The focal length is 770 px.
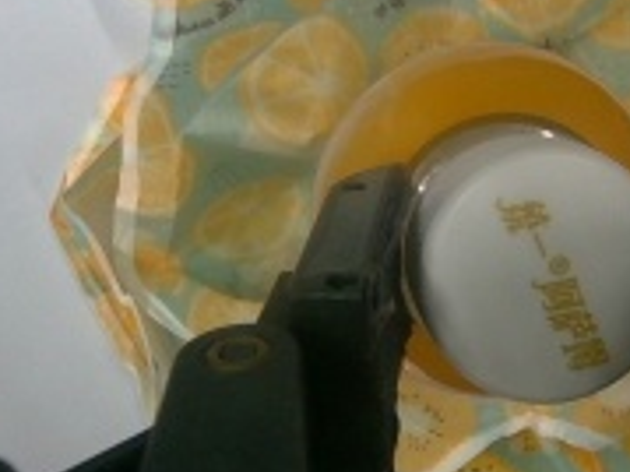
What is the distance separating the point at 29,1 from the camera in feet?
1.06

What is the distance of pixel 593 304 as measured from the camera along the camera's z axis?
0.09 meters

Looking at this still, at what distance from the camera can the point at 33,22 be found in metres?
0.32

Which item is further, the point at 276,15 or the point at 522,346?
the point at 276,15

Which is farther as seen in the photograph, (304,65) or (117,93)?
(117,93)

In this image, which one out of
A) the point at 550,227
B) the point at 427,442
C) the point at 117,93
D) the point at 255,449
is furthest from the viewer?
the point at 117,93

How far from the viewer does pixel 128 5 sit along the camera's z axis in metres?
0.32

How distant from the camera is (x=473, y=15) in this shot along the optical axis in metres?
0.26

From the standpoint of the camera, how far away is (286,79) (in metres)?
0.24

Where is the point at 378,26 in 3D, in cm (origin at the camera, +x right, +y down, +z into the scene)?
(2.2, -7.2, 25.8)

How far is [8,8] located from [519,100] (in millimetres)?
259

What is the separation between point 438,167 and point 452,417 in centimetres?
18.8

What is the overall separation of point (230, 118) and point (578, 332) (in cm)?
17.3

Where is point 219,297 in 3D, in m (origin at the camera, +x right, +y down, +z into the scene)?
(-0.033, 0.022, 0.293)

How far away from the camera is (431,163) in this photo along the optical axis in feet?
0.35

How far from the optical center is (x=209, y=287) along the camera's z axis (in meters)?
0.30

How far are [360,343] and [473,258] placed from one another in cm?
1.9
